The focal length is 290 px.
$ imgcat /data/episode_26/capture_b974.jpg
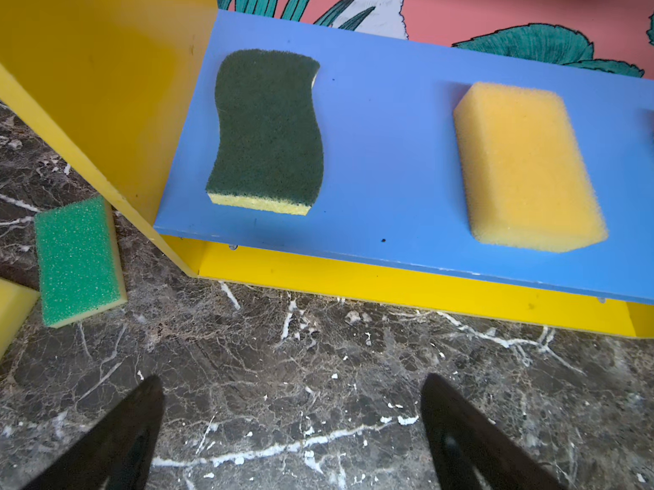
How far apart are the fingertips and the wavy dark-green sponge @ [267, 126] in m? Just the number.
0.148

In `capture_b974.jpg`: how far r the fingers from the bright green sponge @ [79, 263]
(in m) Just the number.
0.291

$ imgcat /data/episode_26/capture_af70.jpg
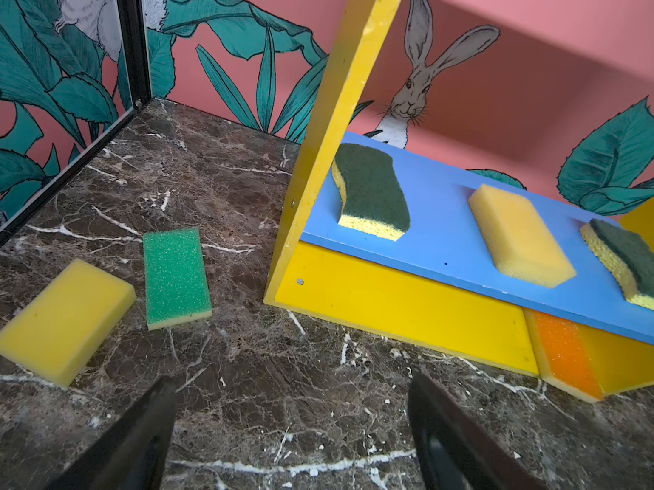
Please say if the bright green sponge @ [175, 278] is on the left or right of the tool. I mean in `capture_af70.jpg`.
left

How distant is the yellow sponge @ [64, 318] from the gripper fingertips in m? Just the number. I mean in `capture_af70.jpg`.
0.285

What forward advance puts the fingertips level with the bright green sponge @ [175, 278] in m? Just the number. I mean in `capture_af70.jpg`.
0.220

